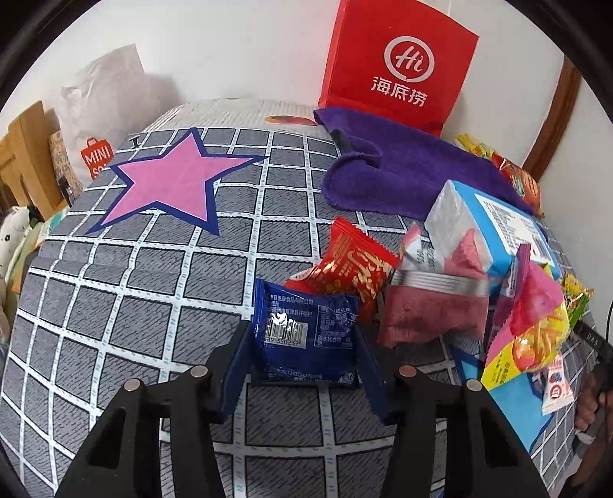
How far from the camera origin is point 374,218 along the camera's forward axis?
0.19 meters

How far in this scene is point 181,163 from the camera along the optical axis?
0.671ft

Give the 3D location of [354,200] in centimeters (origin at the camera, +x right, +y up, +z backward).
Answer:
(4.4, 5.6, -19.0)

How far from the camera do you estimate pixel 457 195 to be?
15.1 centimetres

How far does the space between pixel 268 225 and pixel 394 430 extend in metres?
0.15

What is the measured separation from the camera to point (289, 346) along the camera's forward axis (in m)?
0.10

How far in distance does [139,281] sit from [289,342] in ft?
0.34

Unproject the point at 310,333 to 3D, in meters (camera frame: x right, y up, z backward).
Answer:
(0.004, -0.031, -0.106)

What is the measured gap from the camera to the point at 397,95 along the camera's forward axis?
0.28m

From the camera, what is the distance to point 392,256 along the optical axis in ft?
0.42

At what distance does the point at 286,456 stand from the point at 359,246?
118 mm

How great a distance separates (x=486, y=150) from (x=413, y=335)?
502 mm

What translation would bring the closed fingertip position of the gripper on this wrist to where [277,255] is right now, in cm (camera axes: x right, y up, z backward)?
(-1.6, 4.2, -2.3)

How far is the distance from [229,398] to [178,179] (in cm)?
19.7

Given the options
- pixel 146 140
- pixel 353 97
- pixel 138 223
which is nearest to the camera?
pixel 138 223

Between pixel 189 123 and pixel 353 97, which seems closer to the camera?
pixel 189 123

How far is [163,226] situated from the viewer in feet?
0.50

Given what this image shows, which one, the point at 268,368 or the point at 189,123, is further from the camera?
the point at 189,123

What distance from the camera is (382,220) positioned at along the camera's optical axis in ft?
0.64

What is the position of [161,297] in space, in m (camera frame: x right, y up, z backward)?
(-0.083, -0.018, -0.122)

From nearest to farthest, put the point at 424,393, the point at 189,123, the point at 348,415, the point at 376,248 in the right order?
the point at 424,393 < the point at 348,415 < the point at 376,248 < the point at 189,123

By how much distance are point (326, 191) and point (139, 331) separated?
0.17 m

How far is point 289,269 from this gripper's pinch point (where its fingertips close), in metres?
0.04

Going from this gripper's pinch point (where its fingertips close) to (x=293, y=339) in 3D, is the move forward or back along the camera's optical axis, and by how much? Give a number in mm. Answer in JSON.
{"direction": "back", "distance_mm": 26}

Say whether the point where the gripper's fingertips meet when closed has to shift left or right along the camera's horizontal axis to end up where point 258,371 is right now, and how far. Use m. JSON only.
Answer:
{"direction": "left", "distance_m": 0.020}

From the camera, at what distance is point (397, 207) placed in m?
0.20

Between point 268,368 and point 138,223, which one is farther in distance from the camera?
point 138,223
